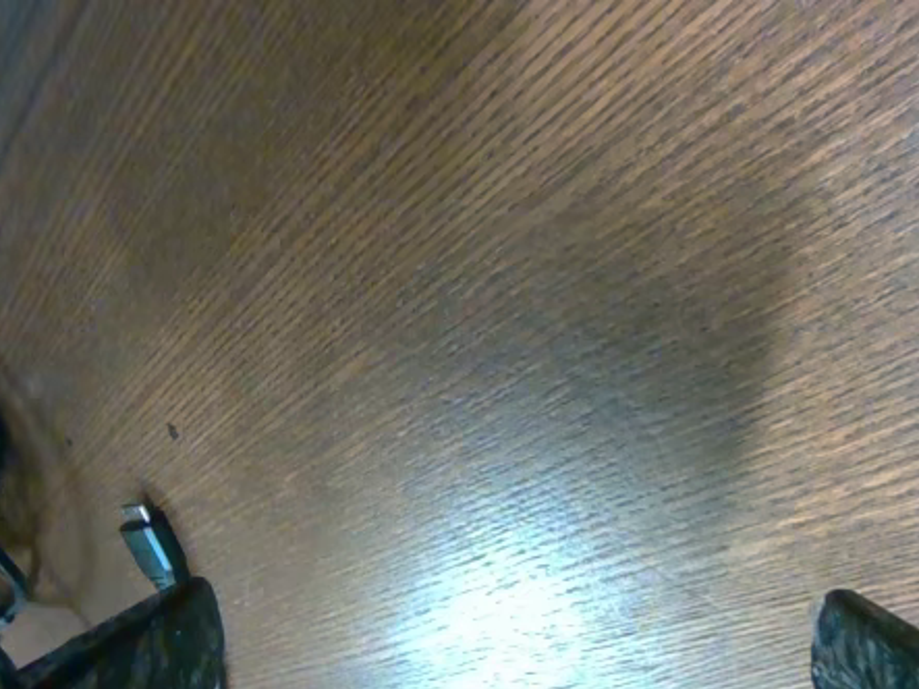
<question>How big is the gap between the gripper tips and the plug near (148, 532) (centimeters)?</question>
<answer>About 18.6 cm from the plug near (148, 532).</answer>
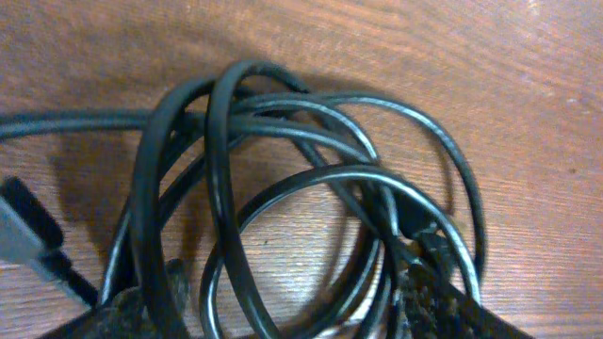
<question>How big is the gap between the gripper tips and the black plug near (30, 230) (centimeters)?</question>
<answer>About 7.3 cm from the black plug near (30, 230).</answer>
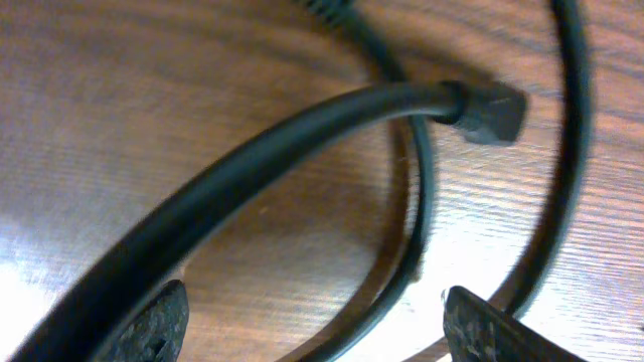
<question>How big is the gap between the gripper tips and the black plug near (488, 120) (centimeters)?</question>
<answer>About 7.1 cm from the black plug near (488, 120).</answer>
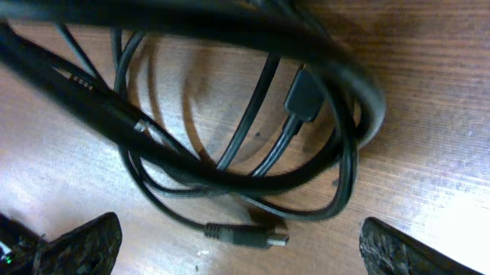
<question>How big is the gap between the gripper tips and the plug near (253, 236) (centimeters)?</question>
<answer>About 6.2 cm from the plug near (253, 236).</answer>
